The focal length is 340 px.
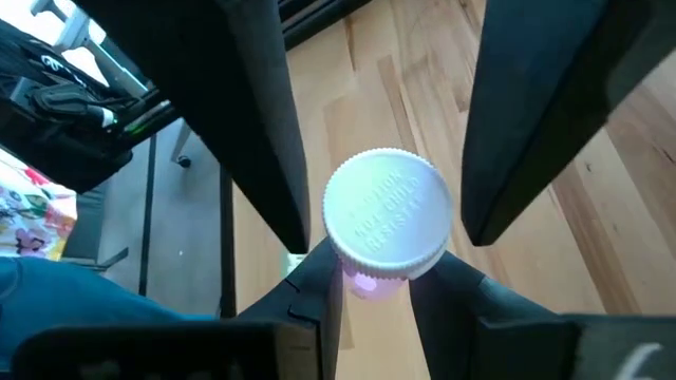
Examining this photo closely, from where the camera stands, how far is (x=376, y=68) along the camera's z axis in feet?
1.167

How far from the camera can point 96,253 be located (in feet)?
6.859

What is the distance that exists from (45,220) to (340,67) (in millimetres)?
2121

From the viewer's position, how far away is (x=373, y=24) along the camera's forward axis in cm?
37.5

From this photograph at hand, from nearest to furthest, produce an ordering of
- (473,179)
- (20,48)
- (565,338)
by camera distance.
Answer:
(565,338), (473,179), (20,48)

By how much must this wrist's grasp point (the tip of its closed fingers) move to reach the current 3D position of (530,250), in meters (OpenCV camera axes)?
(0.121, 0.024, 0.132)

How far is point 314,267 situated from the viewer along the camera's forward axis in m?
0.080

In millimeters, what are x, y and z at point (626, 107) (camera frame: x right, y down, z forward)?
(196, -58, 236)

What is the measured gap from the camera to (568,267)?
0.746ft

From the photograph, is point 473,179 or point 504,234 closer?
point 473,179

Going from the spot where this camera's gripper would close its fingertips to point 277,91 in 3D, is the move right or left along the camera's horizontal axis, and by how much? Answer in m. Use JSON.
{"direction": "left", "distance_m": 0.022}

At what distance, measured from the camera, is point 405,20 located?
0.354 meters

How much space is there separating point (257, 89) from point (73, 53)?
5.393 feet

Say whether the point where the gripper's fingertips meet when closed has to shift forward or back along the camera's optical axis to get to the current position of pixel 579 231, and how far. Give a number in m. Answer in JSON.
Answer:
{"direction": "forward", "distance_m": 0.121}

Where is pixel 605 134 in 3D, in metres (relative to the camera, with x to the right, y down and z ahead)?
(0.183, -0.040, 0.238)

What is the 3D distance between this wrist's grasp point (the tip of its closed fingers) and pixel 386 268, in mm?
45

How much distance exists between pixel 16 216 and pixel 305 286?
228.2 cm

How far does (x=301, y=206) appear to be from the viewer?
7.2cm

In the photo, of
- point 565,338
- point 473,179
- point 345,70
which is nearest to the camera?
point 565,338

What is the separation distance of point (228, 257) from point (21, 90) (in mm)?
366

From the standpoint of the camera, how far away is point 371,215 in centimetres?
6.8

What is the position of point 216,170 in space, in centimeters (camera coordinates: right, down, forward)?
(-65.9, -10.5, 174.9)

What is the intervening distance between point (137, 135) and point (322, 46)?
0.349 m

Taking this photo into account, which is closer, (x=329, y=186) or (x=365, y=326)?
(x=329, y=186)

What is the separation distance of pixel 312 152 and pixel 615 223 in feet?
0.867

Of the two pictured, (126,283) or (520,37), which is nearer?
(520,37)

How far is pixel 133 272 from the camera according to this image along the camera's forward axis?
1.875 m
